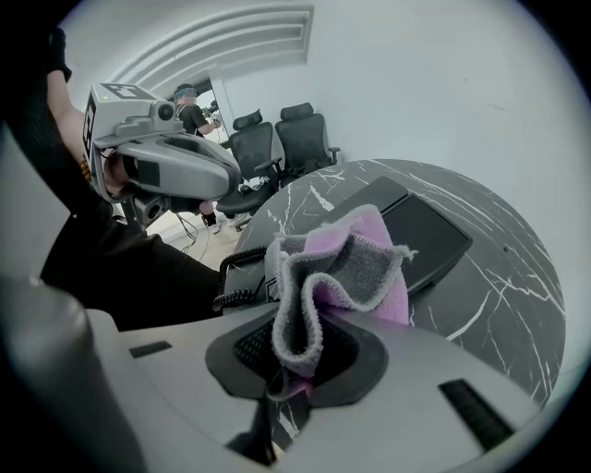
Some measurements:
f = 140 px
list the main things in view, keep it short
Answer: folded cloth, round table, black box-like item, coiled cord, two office chairs, people, handheld gripper device
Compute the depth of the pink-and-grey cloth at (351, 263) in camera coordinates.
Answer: 94 millimetres.
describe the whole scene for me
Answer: A wrist-style fisheye view looks over a round dark table, with a folded pink and grey cloth at the gripper and a black box-like item with a coiled cord behind it. On the left, an arm in dark clothing is holding another grey gripper device. Two black office chairs stand against a white wall, and another person is in the background.
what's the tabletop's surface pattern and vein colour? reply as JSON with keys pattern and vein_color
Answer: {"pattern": "marble veining", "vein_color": "white"}
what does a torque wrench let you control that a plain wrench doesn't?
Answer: how tightly a fastener is turned
